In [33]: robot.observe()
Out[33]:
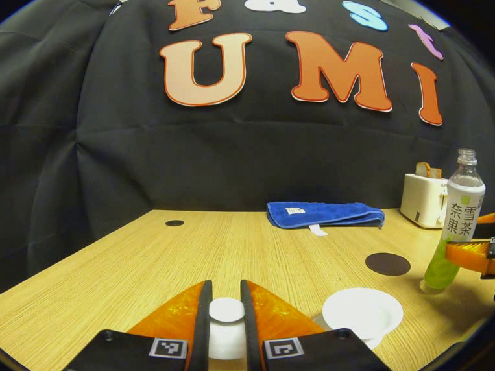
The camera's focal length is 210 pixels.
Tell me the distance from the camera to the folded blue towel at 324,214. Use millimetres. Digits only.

589

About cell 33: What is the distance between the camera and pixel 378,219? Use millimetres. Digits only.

519

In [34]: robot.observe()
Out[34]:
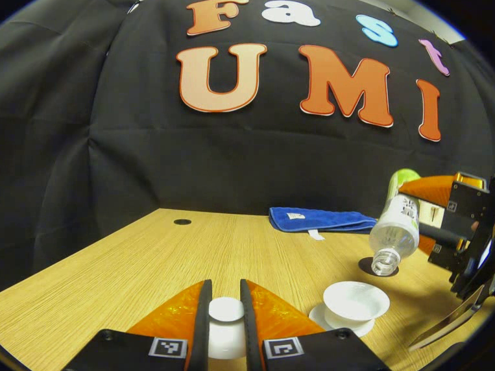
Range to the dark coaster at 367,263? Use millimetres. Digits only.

376

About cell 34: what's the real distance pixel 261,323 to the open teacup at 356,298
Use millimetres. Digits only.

179

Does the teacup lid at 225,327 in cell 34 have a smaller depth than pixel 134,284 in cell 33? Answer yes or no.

Yes

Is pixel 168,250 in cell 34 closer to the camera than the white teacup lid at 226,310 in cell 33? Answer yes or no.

No

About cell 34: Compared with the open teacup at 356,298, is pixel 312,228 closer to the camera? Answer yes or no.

No

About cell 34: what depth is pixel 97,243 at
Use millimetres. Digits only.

361

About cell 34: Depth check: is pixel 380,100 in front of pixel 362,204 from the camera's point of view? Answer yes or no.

Yes

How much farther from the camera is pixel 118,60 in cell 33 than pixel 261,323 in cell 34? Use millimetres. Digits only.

414

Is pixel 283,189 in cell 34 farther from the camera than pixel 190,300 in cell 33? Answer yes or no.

Yes

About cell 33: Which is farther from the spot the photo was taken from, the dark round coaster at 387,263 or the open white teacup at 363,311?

dark round coaster

